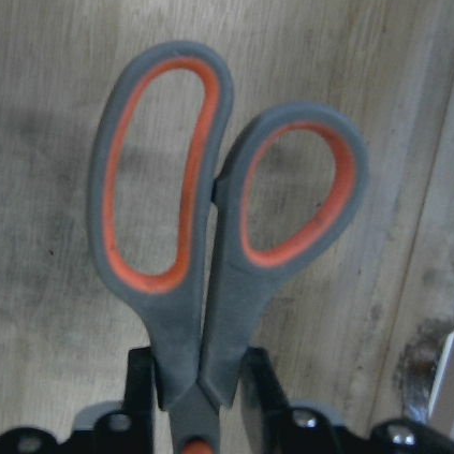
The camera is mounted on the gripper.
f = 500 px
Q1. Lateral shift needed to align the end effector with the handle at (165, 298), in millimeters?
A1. 10 millimeters to the left

